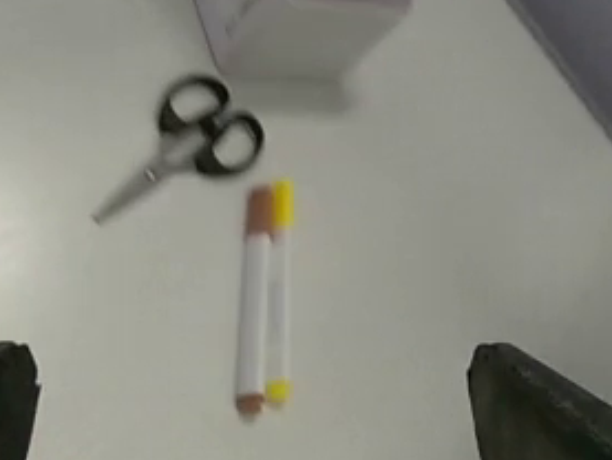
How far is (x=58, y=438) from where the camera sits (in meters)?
0.35

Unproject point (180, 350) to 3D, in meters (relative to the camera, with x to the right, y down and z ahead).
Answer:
(-0.059, 0.056, 0.400)

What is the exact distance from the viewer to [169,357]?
0.40 metres

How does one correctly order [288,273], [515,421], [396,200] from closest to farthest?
1. [515,421]
2. [288,273]
3. [396,200]

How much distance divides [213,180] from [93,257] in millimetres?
87

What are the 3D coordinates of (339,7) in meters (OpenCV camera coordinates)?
(0.017, -0.117, 0.464)

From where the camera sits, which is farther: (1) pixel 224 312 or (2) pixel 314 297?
(2) pixel 314 297

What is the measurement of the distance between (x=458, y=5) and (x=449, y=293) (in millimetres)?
260

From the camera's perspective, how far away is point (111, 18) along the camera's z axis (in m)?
0.47

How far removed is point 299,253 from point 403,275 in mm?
71

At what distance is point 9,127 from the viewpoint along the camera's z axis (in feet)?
1.32

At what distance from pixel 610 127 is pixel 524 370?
2.260ft

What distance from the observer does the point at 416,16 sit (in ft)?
2.07

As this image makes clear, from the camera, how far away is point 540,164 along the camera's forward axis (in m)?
0.63

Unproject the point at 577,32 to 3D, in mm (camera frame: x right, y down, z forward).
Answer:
(232, -169, 751)

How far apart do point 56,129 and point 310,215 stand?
0.15m

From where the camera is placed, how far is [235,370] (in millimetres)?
412

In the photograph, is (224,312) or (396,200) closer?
(224,312)

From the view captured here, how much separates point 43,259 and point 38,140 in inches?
2.47

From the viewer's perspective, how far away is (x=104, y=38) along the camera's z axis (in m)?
0.46

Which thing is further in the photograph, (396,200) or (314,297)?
(396,200)

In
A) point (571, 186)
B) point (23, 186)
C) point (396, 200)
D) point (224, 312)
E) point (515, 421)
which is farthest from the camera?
point (571, 186)

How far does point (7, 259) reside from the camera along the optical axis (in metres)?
0.37
